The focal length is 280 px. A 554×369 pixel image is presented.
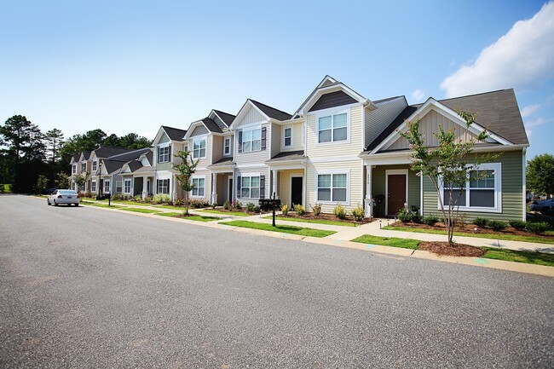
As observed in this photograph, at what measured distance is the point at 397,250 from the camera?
850cm

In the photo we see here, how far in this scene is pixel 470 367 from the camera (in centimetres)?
287

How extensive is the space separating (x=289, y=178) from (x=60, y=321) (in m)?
18.5

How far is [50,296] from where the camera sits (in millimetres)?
4684

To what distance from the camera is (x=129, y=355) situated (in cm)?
302

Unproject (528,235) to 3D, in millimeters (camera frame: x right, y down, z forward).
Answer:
(9744, 1978, 10672)

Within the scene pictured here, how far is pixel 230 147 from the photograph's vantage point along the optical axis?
26703mm

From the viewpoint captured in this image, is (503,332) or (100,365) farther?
(503,332)

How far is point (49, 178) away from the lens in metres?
66.4

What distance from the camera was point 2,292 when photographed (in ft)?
16.0

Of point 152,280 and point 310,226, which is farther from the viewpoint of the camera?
point 310,226

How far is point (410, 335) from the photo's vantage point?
3.50 meters

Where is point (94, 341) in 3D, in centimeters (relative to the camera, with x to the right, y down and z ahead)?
(-220, 188, 331)

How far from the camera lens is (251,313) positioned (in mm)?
4117

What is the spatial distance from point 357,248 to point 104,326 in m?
7.30

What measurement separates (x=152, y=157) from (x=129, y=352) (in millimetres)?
38015

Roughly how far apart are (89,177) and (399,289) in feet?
182

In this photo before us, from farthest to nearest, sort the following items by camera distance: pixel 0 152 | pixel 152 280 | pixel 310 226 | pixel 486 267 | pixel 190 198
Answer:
pixel 0 152 → pixel 190 198 → pixel 310 226 → pixel 486 267 → pixel 152 280

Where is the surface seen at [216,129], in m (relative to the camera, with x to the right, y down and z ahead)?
(-5.83, -5.29, 26.75)

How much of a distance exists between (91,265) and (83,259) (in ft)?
2.64

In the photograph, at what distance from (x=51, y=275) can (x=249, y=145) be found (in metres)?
18.4

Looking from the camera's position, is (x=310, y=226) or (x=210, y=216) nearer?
(x=310, y=226)

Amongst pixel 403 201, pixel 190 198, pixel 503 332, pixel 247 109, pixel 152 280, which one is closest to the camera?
pixel 503 332
